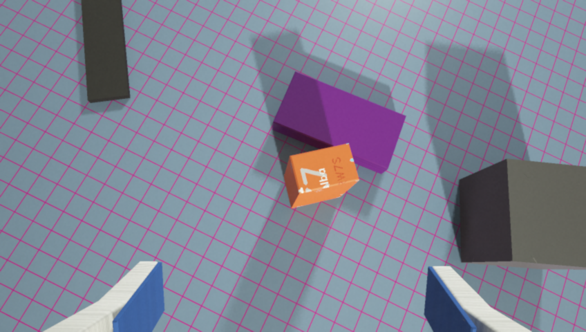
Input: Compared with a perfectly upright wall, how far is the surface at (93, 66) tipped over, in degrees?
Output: 90
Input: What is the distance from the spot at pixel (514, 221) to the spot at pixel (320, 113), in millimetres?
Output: 133
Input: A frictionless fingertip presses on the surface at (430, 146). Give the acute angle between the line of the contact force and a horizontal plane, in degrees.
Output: 90
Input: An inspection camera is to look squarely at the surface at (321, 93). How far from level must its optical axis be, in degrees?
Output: 90
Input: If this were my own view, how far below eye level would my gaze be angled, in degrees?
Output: 75
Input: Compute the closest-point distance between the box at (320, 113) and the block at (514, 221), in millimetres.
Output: 54
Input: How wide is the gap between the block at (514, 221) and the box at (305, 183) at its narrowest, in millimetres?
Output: 85
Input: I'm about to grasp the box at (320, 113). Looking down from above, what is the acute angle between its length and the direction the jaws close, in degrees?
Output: 21
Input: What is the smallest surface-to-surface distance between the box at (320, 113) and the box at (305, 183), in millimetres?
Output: 9
